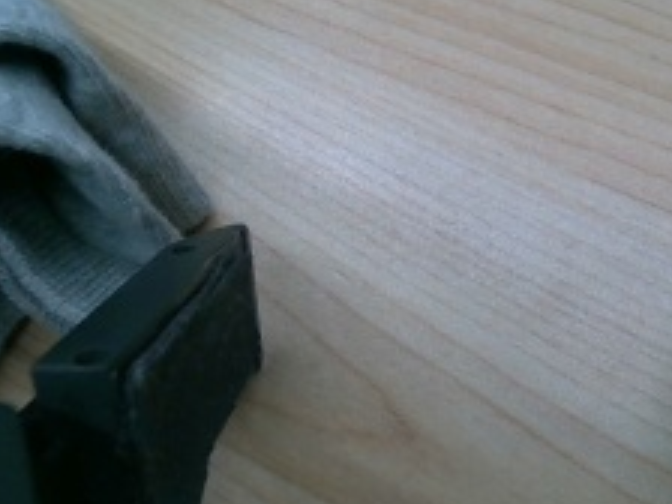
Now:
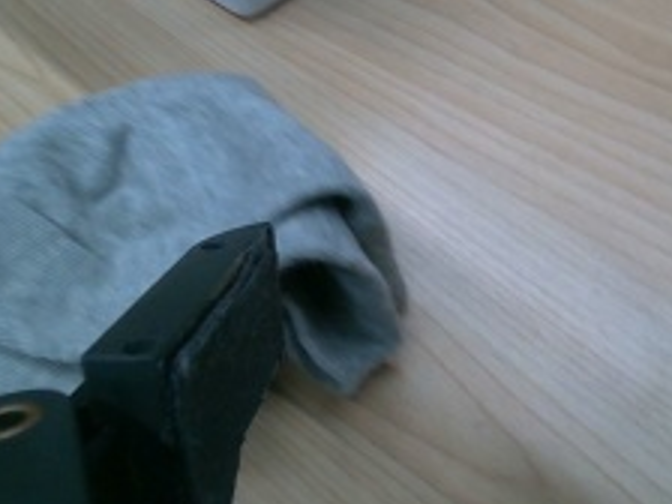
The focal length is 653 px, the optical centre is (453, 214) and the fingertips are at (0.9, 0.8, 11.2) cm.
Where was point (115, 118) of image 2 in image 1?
out of view
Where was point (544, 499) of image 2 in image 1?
[413, 455]
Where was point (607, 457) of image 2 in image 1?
[498, 385]
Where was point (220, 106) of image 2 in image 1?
out of view
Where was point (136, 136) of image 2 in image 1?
out of view
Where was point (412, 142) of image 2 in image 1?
[224, 15]
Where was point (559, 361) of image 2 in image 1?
[424, 266]
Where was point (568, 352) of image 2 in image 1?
[437, 252]
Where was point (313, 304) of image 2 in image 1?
[52, 222]
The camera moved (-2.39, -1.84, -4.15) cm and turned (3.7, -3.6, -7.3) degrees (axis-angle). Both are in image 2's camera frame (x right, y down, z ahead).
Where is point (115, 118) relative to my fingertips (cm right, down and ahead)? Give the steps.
Same point in image 1: out of view, so can't triangulate
Depth ≈ 16.0 cm
Right of the camera = (x - centre x) · depth / focal length = (115 - 453) · 16.0 / 653 = -8.3 cm
Down from the camera = (y - centre y) · depth / focal length = (118 - 214) · 16.0 / 653 = -2.4 cm
Offset = (right, down, depth) - fingertips = (-8.3, -2.4, 16.0) - (0.9, 0.8, 11.2) = (-9.2, -3.2, 4.8) cm
Would closing now pinch that exact spot? no
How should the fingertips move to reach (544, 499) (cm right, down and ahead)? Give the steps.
Same point in image 1: (413, 455)
Lens distortion: small
With the camera's turn undone = (413, 455) rotated by (-3.7, 3.6, 7.3) degrees = (420, 498)
Parallax in x = 420 - 544 = -124 px
Pixels from centre = 420 - 453 = -33 px
Depth = (focal length · move right - pixels from centre · move ahead) / parallax = (653 · (-2.39) - (-33) · (-4.15)) / (-124) = (-1560.67 - 136.95) / (-124) = -1697.62 / (-124) = 13.7 cm
Right of the camera = (x - centre x) · depth / focal length = (544 - 453) · 13.7 / 653 = 1.9 cm
Down from the camera = (y - centre y) · depth / focal length = (499 - 214) · 13.7 / 653 = 6.0 cm
Offset = (right, down, depth) - fingertips = (1.9, 6.0, 13.7) - (0.9, 0.8, 11.2) = (1.0, 5.2, 2.5) cm
Would closing now pinch that exact spot? no
